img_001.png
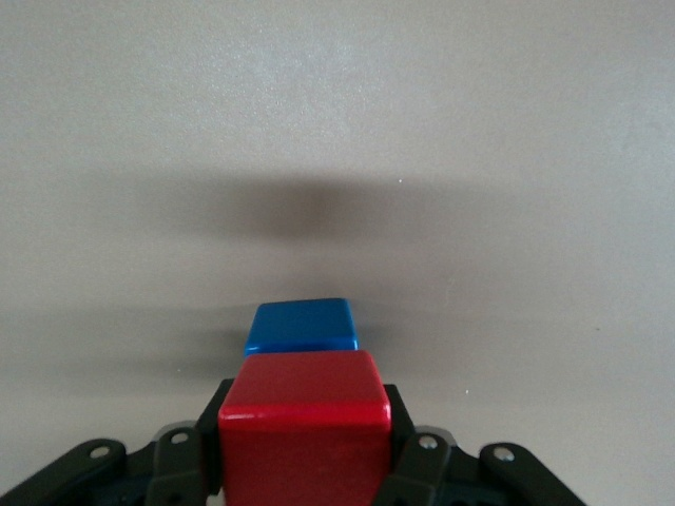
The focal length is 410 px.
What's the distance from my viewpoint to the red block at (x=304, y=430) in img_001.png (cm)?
12.2

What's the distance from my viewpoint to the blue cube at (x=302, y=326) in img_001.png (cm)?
19.0

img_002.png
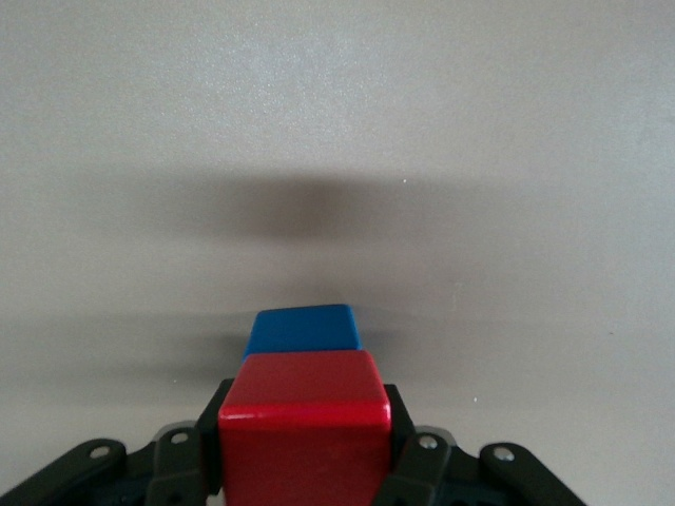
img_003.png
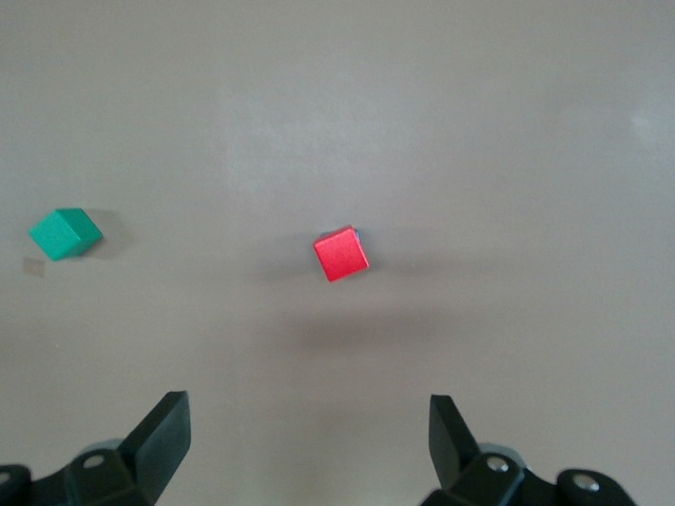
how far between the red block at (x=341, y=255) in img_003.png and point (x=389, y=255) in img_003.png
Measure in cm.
10.9

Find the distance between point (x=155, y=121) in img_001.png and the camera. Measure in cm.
19.3

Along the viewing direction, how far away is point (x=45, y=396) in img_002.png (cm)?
21.4

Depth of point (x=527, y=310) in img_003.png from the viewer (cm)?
57.6

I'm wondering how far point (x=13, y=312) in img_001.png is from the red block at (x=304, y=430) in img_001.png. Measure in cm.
18.5

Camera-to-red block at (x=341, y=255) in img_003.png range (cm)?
47.8

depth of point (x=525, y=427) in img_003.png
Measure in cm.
60.3

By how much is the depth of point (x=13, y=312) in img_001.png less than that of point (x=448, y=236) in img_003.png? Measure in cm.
34.8

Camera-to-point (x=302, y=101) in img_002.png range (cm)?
18.6

